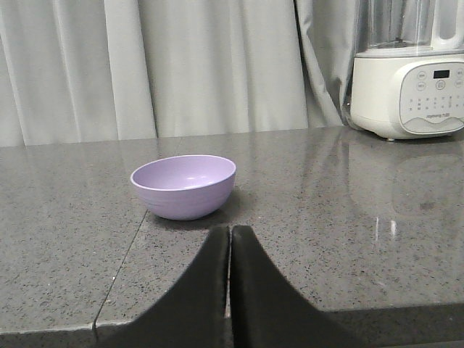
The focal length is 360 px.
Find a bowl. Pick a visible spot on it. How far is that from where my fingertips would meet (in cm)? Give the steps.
Where the fingertips would meet: pixel (231, 252), depth ≈ 12.0 cm
Bowl: pixel (193, 192), depth ≈ 40.4 cm
Ahead = object depth - fingertip depth = 40.4 - 12.0 = 28.4 cm
Right of the fingertips ≈ -4.2 cm
Down from the fingertips ≈ 0.4 cm
Total distance = sqrt(ahead^2 + right^2 + down^2) = sqrt(28.4^2 + (-4.2)^2 + 0.4^2) = 28.7 cm
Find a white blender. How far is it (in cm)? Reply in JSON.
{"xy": [408, 86], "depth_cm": 67.1}
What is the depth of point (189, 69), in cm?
87.9
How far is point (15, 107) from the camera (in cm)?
88.9
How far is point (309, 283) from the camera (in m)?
0.325
